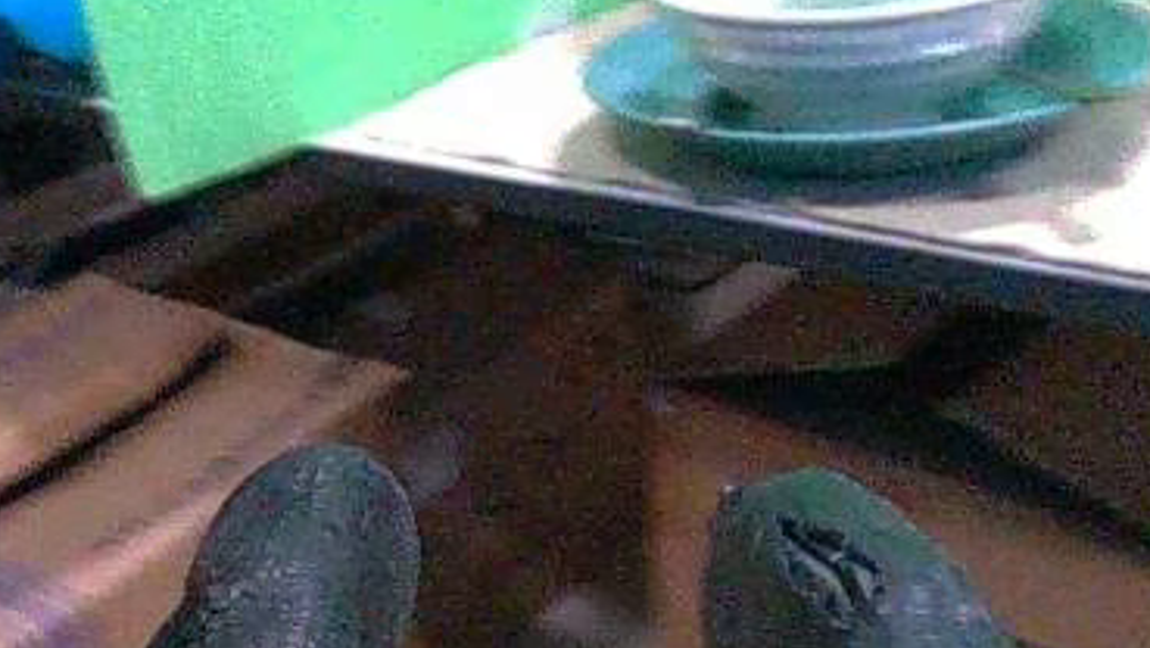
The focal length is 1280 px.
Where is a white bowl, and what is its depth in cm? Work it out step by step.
Pixel: (827, 66)
Endpoints: (676, 36), (1041, 18)
Size in pixels = √((1041 − 676)² + (36 − 18)²) = 365 px
Physical size ≈ 13.1 cm
Depth = focal length × physical size ÷ size in pixels = 1280 × 13.1 ÷ 365 = 45.9 cm
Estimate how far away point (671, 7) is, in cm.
46.7
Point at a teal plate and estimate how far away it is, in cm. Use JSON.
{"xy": [1104, 51], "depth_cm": 48.5}
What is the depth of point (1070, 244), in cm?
41.4
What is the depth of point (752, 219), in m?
0.450
